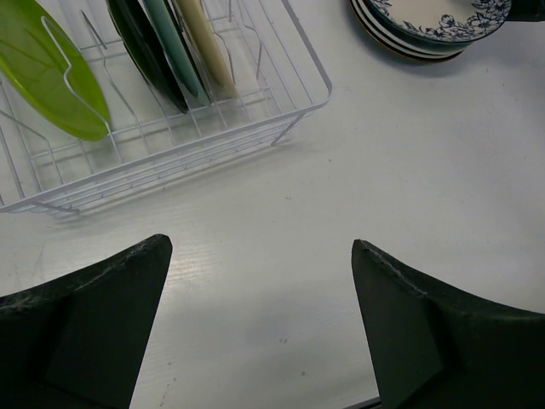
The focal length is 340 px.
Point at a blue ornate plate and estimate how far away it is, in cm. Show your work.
Pixel: (434, 20)
Edges: (390, 21), (504, 21)
Size in pixels = 504 - 390 = 114 px
Real size ≈ 15.8 cm
Depth = focal length · real size / size in pixels = 340 · 15.8 / 114 = 47.1 cm
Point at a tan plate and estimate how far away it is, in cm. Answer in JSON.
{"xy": [207, 40], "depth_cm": 29.5}
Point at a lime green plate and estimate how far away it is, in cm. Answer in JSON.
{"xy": [32, 63], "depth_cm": 27.2}
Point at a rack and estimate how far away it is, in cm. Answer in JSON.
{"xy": [54, 172], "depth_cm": 34.9}
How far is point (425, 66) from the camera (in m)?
0.498
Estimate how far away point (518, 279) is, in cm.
44.5
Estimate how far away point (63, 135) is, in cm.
36.0
